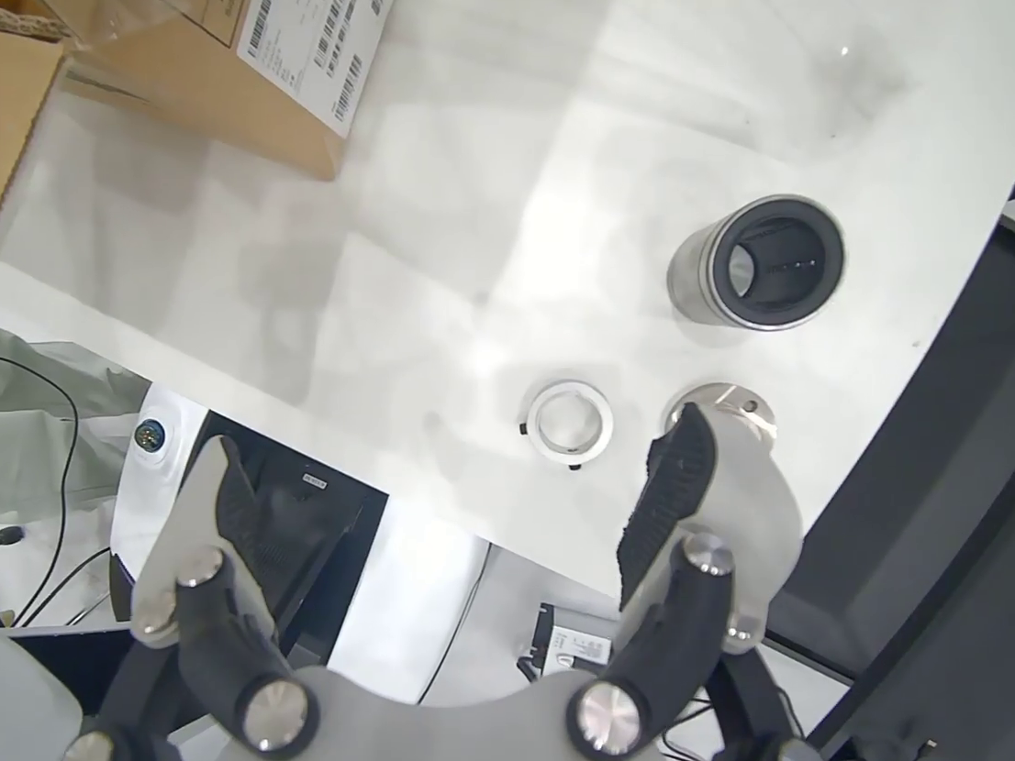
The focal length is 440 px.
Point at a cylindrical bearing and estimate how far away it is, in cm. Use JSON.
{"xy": [763, 270], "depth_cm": 20.8}
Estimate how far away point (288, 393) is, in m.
0.307
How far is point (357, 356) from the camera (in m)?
0.289
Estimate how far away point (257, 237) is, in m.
0.285
